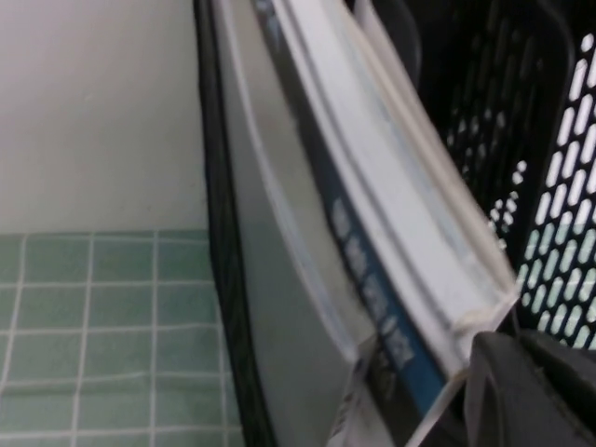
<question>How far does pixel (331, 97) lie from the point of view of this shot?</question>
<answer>6.4 inches</answer>
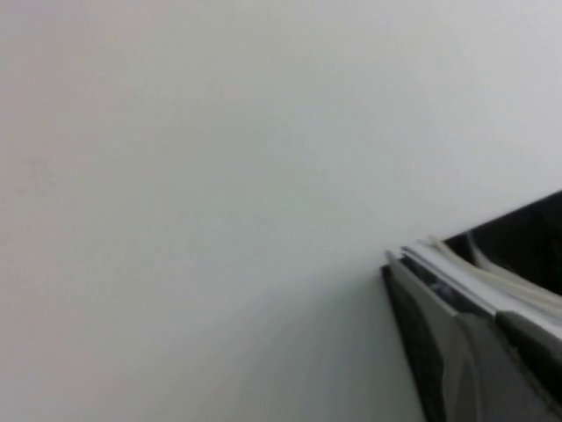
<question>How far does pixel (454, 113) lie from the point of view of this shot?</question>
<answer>20.1 inches</answer>
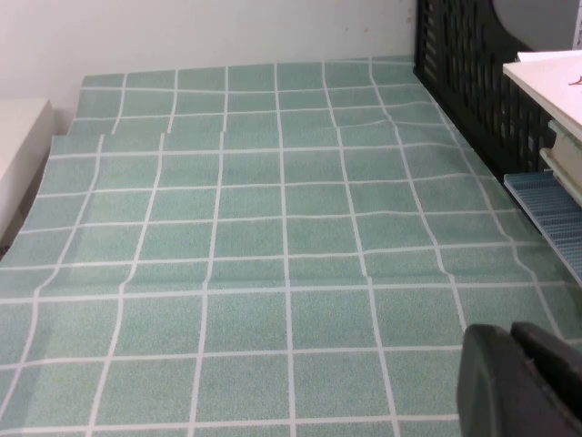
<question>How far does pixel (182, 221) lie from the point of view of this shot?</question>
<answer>15.7 inches</answer>
